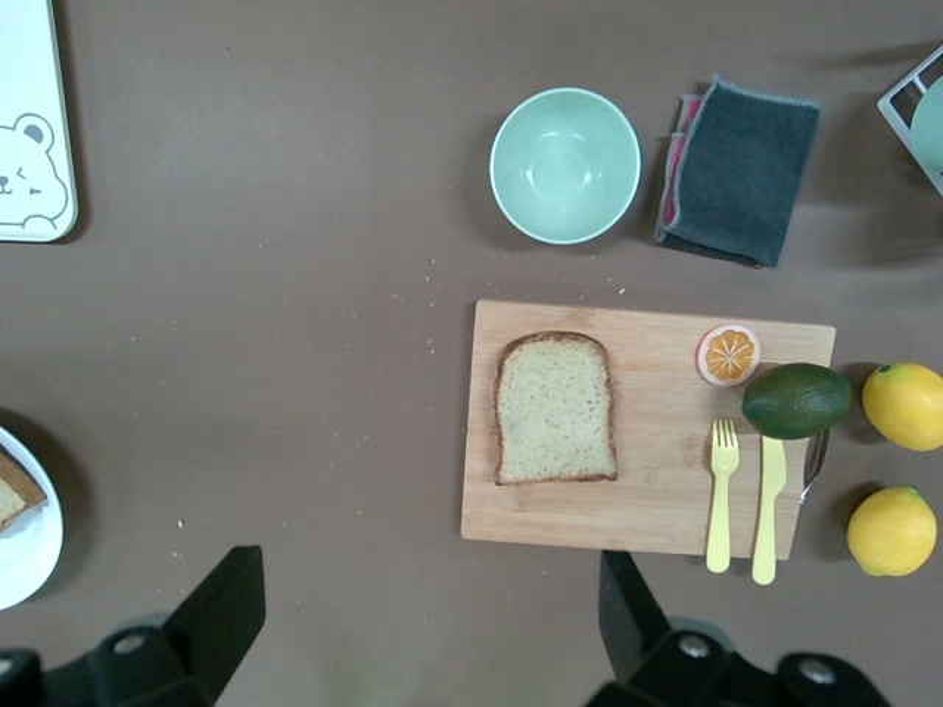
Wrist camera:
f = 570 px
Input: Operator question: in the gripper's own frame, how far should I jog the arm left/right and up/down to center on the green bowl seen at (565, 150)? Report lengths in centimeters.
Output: Right by 9.0 centimeters; up by 19.5 centimeters
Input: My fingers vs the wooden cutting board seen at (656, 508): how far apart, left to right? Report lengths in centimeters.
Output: Right by 19.1 centimeters
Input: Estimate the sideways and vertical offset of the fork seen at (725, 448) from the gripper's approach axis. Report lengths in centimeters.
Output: Right by 24.7 centimeters; down by 6.8 centimeters
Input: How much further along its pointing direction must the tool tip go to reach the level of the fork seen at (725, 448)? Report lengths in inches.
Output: Roughly 14.0 inches
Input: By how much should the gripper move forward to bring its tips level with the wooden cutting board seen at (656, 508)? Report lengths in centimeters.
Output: Roughly 37.5 centimeters
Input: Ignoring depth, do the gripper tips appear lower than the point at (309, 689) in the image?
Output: No
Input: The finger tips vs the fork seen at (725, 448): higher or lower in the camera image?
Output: Lower
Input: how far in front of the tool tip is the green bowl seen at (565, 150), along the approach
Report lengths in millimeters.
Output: Roughly 343 millimeters
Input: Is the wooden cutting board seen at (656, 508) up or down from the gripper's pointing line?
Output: Down
